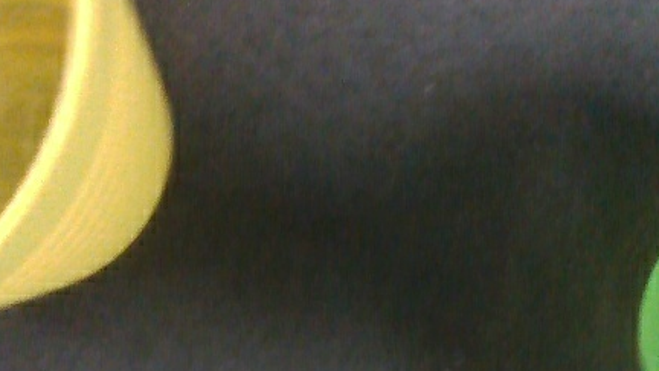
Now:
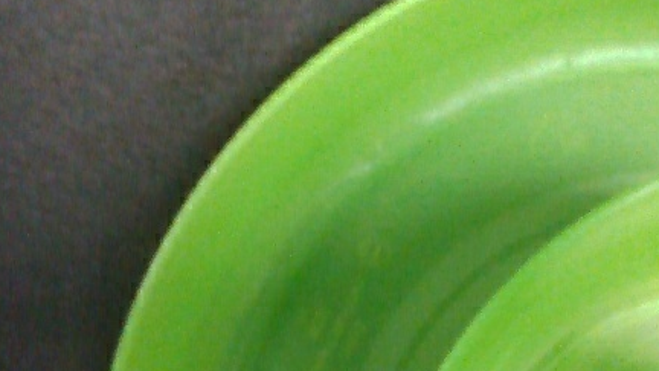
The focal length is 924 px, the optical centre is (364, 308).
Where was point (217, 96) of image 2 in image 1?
out of view
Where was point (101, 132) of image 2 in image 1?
out of view
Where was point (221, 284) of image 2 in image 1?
out of view
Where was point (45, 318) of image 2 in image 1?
out of view
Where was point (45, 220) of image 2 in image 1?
out of view
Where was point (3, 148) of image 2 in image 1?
out of view
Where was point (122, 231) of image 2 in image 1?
out of view
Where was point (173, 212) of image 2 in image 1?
out of view
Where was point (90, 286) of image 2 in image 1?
out of view
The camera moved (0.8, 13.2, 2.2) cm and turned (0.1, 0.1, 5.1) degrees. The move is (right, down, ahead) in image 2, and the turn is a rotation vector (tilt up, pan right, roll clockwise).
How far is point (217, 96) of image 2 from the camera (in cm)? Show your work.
In image 1: out of view, so can't triangulate
Estimated depth ≈ 16.3 cm
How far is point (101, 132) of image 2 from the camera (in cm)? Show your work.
In image 1: out of view, so can't triangulate
Estimated depth ≈ 16.4 cm
